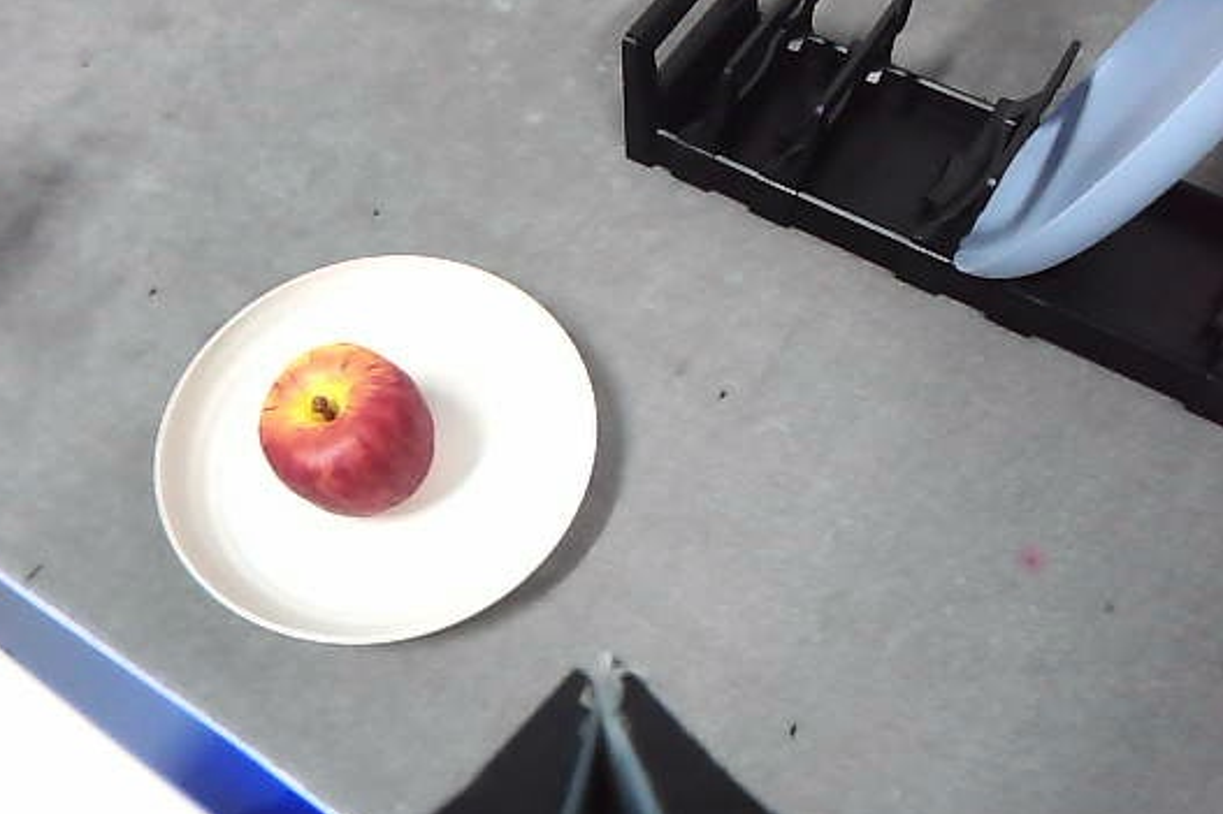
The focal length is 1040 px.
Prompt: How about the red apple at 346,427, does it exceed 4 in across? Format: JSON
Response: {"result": false}

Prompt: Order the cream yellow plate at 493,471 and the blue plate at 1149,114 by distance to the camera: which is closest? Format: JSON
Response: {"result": "blue plate"}

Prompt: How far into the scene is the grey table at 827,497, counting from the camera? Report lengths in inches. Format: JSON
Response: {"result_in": 19.1}

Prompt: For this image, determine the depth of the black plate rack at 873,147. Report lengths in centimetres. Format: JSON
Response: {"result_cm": 56.7}

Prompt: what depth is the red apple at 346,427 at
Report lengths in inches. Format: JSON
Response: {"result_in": 17.0}

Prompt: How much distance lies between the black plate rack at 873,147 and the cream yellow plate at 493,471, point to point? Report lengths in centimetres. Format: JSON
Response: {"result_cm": 27.6}

